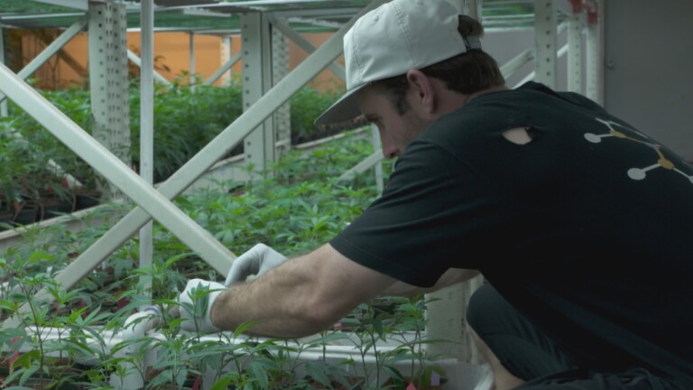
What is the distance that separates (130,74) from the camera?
43.1ft

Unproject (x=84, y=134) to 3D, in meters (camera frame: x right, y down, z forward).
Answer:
(-0.68, -0.16, 2.48)

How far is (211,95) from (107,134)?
2.79m

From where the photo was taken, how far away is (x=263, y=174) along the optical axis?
5.18 meters

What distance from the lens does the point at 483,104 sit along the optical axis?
1.70 metres

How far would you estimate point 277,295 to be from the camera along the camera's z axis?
177 cm

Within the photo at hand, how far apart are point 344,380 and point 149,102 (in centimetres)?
110

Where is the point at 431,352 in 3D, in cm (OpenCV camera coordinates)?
(22, 40, 244)

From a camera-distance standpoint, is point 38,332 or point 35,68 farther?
point 35,68

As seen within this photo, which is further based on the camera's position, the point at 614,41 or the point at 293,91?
the point at 614,41

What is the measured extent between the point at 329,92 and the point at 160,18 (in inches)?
190

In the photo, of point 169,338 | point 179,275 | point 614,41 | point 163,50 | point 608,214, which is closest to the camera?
point 608,214

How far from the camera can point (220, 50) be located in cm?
1527

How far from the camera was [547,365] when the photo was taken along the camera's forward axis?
2.04 meters

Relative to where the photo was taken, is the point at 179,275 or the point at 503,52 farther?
the point at 503,52

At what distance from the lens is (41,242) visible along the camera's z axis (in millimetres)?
3805

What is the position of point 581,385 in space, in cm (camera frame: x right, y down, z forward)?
(41, 34, 168)

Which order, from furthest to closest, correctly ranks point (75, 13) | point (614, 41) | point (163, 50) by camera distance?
point (163, 50)
point (614, 41)
point (75, 13)

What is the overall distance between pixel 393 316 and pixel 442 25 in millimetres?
869

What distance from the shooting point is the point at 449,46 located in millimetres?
1871

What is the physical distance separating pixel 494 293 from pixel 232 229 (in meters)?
1.13

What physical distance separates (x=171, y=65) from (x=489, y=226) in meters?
14.1

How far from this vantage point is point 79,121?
15.3ft
